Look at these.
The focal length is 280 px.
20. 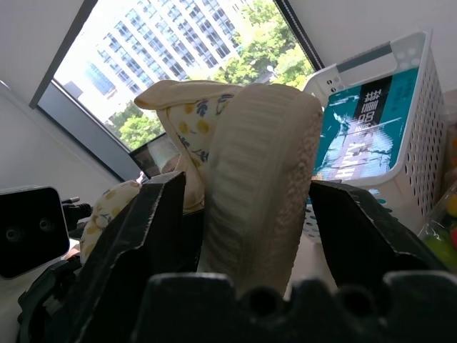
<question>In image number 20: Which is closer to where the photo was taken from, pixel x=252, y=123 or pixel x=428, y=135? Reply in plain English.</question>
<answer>Out of pixel x=252, y=123 and pixel x=428, y=135, closest to the camera is pixel x=252, y=123.</answer>
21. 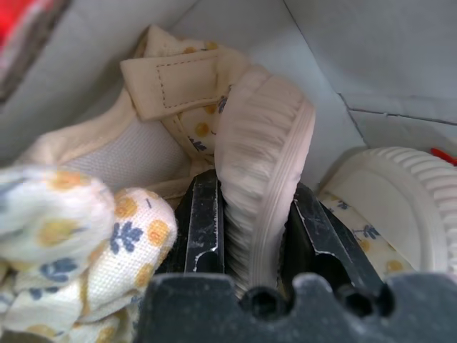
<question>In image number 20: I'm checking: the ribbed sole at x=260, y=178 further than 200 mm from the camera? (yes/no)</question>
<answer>no</answer>
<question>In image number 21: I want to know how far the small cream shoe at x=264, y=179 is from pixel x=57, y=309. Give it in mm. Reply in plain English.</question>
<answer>Measured point to point, the small cream shoe at x=264, y=179 and pixel x=57, y=309 are 51 mm apart.</answer>
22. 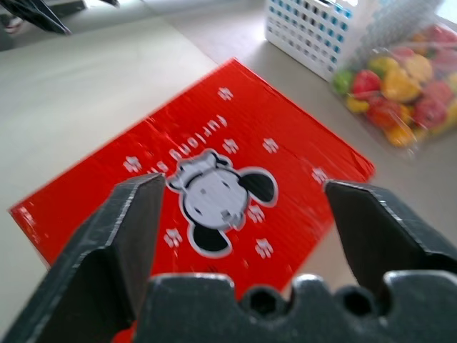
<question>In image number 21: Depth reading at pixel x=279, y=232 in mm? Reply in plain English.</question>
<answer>From the lens, pixel x=279, y=232 is about 69 mm away.</answer>
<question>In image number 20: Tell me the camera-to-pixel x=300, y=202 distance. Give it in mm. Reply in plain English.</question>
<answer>The z-distance from the camera to pixel x=300, y=202 is 88 mm.</answer>
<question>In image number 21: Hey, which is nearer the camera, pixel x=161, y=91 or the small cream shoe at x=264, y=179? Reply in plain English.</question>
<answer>Out of pixel x=161, y=91 and the small cream shoe at x=264, y=179, closest to the camera is the small cream shoe at x=264, y=179.</answer>
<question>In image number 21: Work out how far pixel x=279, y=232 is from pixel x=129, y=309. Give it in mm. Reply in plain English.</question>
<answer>The straight-line distance between pixel x=279, y=232 and pixel x=129, y=309 is 41 mm.</answer>
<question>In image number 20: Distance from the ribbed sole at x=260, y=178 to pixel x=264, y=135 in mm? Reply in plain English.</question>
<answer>From pixel x=264, y=135 to the ribbed sole at x=260, y=178 it is 13 mm.</answer>
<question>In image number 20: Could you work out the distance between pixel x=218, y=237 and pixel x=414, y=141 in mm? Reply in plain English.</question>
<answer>The Euclidean distance from pixel x=218, y=237 to pixel x=414, y=141 measures 310 mm.</answer>
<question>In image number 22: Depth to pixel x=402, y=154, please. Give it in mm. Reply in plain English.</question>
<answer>Pixel x=402, y=154 has a depth from the camera of 306 mm.</answer>
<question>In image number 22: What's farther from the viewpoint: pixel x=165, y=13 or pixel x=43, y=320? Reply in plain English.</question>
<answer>When pixel x=165, y=13 and pixel x=43, y=320 are compared by camera distance, the farther is pixel x=165, y=13.</answer>
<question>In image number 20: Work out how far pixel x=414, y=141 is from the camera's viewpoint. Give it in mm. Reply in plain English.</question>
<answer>From the lens, pixel x=414, y=141 is about 310 mm away.</answer>
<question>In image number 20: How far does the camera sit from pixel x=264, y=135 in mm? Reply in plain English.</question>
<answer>From the lens, pixel x=264, y=135 is about 84 mm away.</answer>
